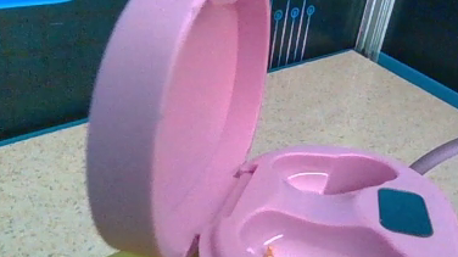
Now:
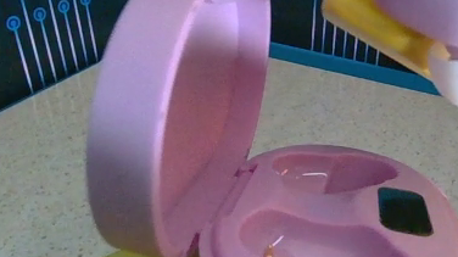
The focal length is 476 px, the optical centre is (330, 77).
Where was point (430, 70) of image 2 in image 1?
moved
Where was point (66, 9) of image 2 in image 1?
[295, 15]
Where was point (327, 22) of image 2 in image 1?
out of view
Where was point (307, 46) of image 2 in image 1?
out of view
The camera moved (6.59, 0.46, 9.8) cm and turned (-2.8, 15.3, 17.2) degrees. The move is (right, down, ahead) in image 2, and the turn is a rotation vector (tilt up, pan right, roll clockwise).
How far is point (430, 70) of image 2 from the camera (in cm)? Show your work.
Same point in image 1: it moved, so can't triangulate
Estimated depth ≈ 6.5 cm
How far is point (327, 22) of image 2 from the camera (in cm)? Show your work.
Same point in image 1: out of view, so can't triangulate
Estimated depth ≈ 74.6 cm
